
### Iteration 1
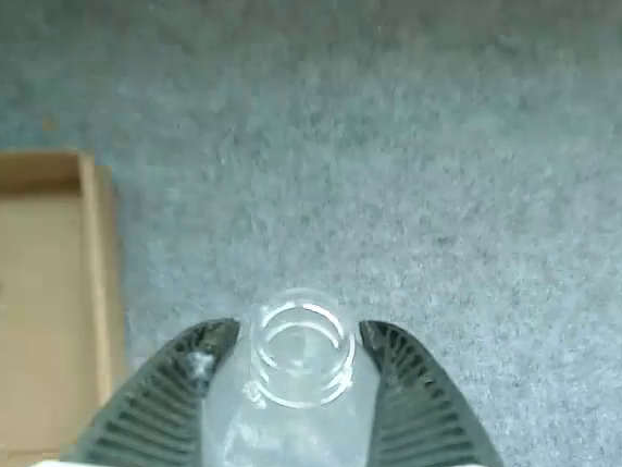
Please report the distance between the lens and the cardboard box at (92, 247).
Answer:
24.3 cm.
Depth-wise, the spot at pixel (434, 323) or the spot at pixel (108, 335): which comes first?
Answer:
The spot at pixel (108, 335).

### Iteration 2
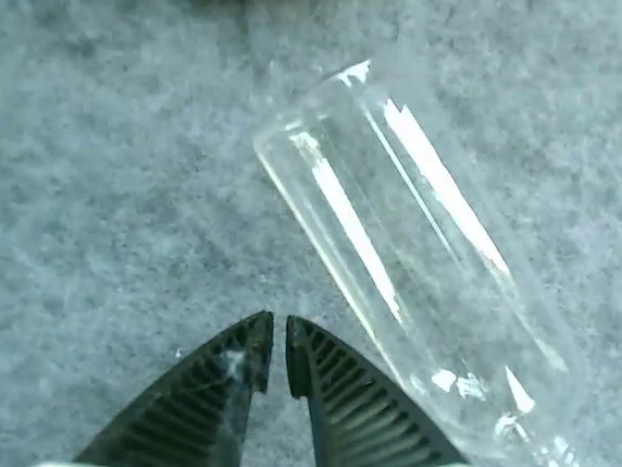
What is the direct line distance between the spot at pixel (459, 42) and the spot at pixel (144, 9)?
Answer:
8.8 cm.

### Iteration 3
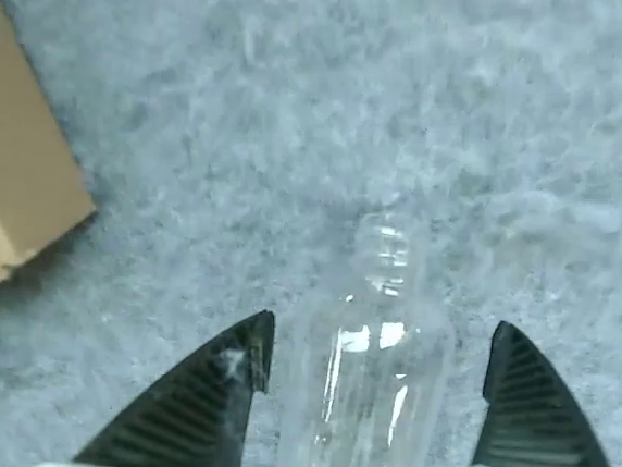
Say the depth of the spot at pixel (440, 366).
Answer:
15.4 cm.

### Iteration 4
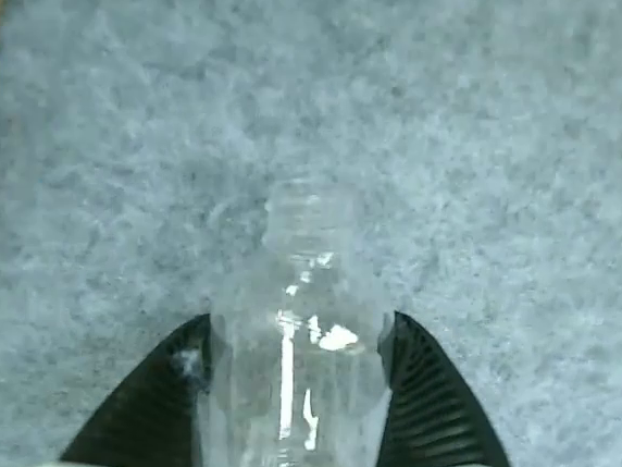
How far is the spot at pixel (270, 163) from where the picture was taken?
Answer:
11.6 cm.
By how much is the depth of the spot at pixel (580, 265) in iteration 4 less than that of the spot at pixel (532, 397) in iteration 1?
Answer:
16.7 cm.
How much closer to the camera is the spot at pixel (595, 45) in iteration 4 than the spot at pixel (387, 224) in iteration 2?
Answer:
2.8 cm.
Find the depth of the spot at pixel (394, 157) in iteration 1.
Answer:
31.0 cm.
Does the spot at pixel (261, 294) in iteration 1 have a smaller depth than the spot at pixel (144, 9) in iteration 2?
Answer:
Nope.
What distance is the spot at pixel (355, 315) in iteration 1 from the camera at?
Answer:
29.4 cm.
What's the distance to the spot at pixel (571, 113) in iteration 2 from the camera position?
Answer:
15.2 cm.
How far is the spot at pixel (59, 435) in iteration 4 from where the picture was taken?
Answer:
14.1 cm.
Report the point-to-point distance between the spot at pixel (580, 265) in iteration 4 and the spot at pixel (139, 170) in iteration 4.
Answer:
11.4 cm.
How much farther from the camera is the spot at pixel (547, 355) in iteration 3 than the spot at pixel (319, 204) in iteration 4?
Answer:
3.2 cm.
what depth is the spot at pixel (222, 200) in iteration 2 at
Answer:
12.9 cm.
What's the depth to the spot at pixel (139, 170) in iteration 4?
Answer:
11.6 cm.
